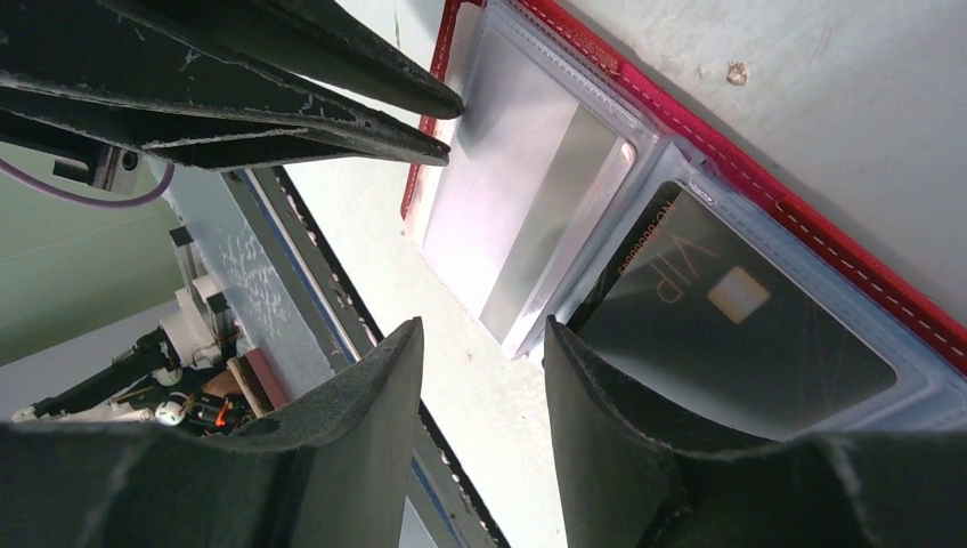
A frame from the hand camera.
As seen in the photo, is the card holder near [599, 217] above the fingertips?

Yes.

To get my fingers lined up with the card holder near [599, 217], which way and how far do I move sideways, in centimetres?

The off-center distance of the card holder near [599, 217] from the gripper centerline is 2.9 cm right.

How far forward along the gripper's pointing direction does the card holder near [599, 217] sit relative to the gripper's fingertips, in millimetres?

Projected onto the approach axis, the distance from the fingertips to the card holder near [599, 217] comes to 5 mm.

